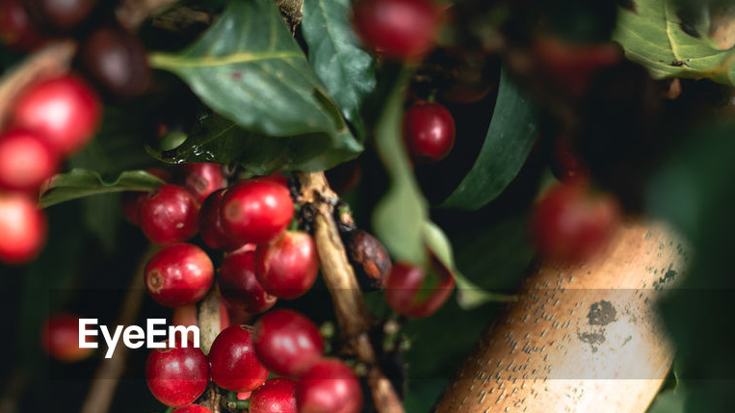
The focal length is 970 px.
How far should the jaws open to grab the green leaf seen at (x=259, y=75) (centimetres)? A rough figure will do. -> 2 centimetres
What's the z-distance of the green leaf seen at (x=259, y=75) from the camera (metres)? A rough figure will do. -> 0.21 metres
